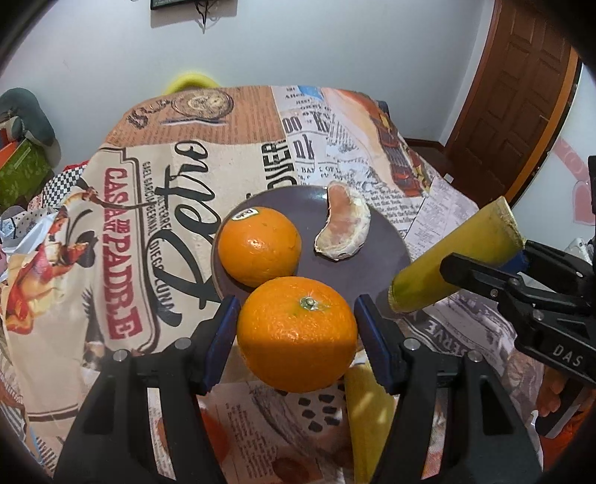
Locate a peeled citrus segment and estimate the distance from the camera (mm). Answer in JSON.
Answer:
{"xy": [345, 227], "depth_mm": 229}

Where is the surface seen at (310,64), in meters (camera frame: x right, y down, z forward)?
(0.068, -0.959, 0.989)

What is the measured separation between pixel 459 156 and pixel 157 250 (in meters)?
2.321

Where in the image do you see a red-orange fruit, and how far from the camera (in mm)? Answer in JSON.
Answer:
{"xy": [297, 347], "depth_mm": 89}

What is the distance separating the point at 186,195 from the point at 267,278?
165mm

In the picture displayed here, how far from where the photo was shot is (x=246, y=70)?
0.914 metres

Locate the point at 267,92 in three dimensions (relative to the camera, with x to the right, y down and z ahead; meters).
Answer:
(-0.071, -0.337, 0.443)

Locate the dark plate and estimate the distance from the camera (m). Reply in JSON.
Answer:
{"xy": [380, 261], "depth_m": 0.225}

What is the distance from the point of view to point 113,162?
0.818ft

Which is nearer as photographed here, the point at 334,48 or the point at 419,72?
the point at 334,48

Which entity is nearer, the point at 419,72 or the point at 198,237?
the point at 198,237

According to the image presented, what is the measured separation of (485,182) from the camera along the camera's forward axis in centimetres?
144.8

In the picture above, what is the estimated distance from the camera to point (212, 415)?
0.406ft

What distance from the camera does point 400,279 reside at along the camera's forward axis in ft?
0.520

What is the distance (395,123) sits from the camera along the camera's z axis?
151.6cm

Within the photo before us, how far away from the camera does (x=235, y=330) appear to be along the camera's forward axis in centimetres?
10.2

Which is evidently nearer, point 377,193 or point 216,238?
point 216,238

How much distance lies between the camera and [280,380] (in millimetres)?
91

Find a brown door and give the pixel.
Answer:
[522, 93]

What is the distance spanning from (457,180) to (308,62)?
4.919 ft

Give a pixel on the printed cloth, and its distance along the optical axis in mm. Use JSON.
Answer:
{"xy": [149, 209], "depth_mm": 238}

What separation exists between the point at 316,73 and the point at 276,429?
55.88 inches
